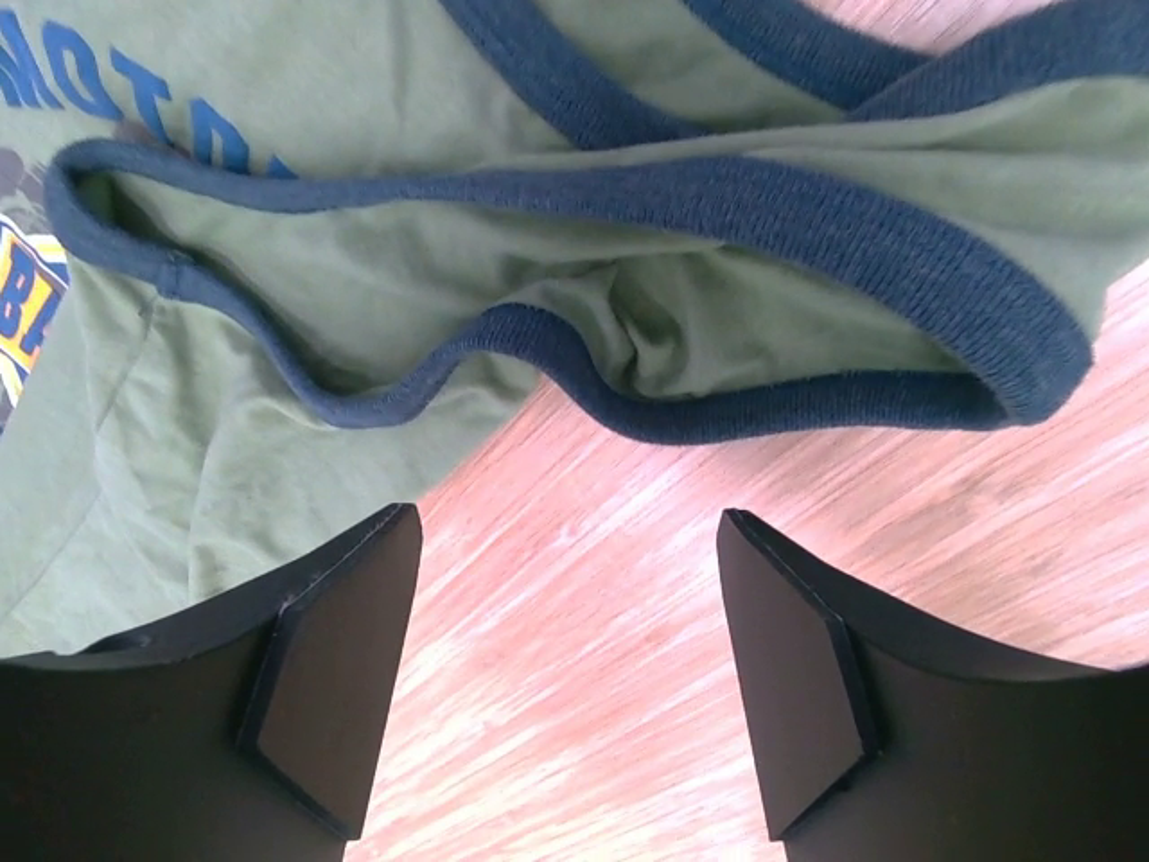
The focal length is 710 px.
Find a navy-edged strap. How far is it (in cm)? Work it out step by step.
Position in the image: (541, 63)
Edges: (538, 112), (582, 53)
Size in the image = √((582 − 538)² + (112 − 53)²) = 74 px
True size ≈ 1.7 cm
Distance = focal length × true size / size in the image = 710 × 1.7 / 74 = 16.3 cm
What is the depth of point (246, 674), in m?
0.071
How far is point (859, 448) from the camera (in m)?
0.183
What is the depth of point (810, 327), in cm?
17.2
